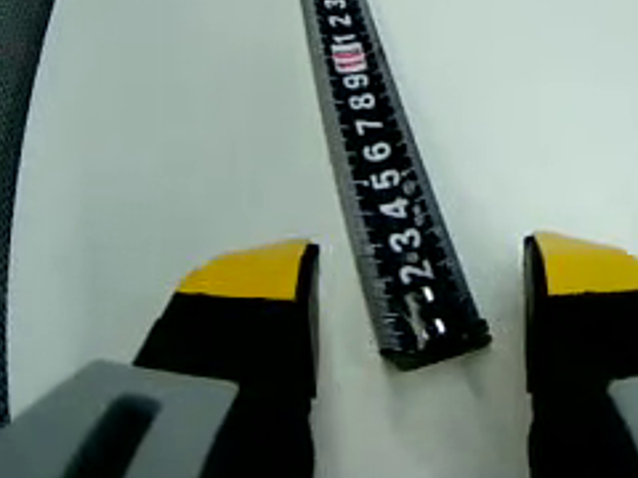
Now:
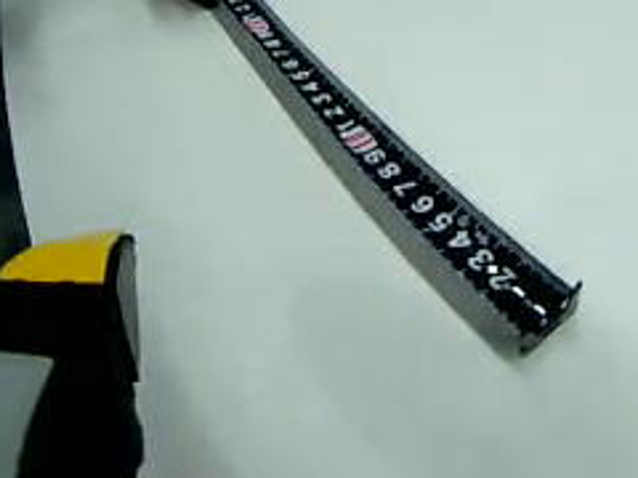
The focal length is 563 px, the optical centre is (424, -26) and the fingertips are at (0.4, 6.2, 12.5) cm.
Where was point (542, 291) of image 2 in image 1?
[450, 308]
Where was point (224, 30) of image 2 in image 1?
out of view
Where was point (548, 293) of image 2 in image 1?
[452, 312]
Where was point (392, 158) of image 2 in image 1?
[372, 87]
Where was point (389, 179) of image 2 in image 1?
[357, 111]
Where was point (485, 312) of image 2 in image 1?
[378, 304]
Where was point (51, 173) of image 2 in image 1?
[79, 27]
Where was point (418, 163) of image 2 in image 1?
[394, 102]
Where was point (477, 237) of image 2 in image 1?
[414, 212]
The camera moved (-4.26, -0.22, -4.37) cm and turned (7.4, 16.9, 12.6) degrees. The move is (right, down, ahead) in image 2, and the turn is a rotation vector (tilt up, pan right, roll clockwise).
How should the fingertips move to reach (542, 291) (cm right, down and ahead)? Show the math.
In image 1: (450, 308)
Lens distortion: large, but it has little effect on this depth
Without the rotation = (450, 308) rotated by (-7.4, -16.9, -12.6) degrees = (367, 423)
Parallax in x = 367 - 542 = -175 px
Pixels from centre = 367 - 424 = -57 px
Depth = (focal length × move right - pixels from centre × move ahead) / parallax = (563 × (-4.26) - (-57) × (-4.37)) / (-175) = (-2398.38 - 249.09) / (-175) = -2647.47 / (-175) = 15.1 cm
Right of the camera ≈ 3.6 cm
Down from the camera ≈ 9.8 cm
From the fingertips = (right, down, depth) - fingertips = (3.6, 9.8, 15.1) - (0.4, 6.2, 12.5) = (3.2, 3.6, 2.6) cm
Between the fingers? no
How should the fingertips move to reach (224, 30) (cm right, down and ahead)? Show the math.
In image 1: out of view, so can't triangulate
Depth by eye ≈ 29.2 cm
Right of the camera ≈ -10.9 cm
Down from the camera ≈ 3.0 cm
From the fingertips = (right, down, depth) - fingertips = (-10.9, 3.0, 29.2) - (0.4, 6.2, 12.5) = (-11.3, -3.2, 16.7) cm
Between the fingers? no
